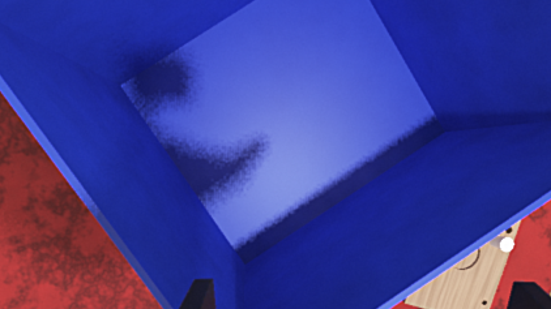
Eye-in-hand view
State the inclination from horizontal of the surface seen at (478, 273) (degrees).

Around 1 deg.

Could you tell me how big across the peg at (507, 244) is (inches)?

Around 0.6 in.

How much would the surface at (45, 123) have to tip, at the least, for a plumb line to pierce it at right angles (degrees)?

Around 90 deg.

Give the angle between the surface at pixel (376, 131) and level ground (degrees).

Around 0 deg.

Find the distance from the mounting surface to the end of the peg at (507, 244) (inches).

Around 0.9 in.

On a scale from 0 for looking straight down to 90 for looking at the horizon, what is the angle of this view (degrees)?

Around 4 deg.

